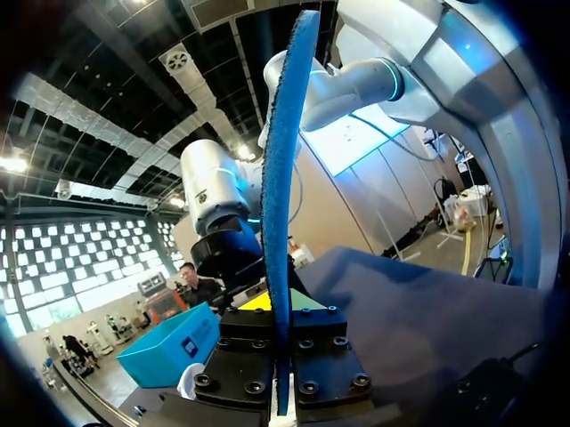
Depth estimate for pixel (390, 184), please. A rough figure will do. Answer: 208 cm.
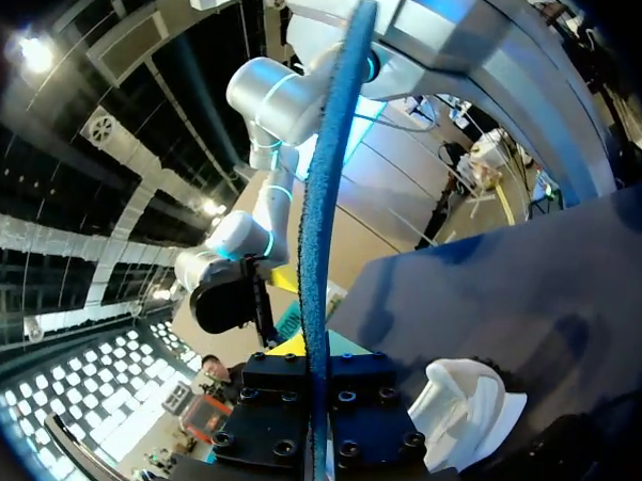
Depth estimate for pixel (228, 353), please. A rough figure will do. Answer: 216 cm.
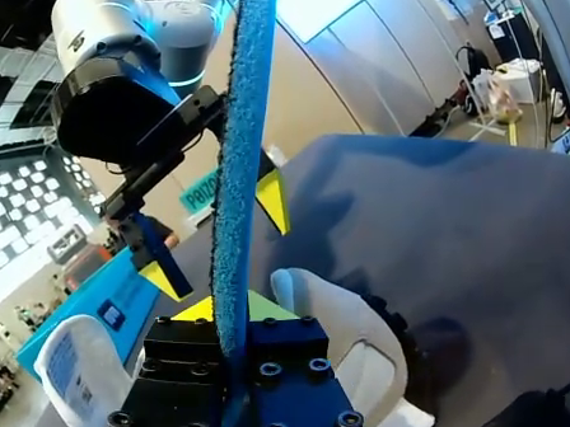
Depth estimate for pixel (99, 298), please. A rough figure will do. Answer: 41 cm.
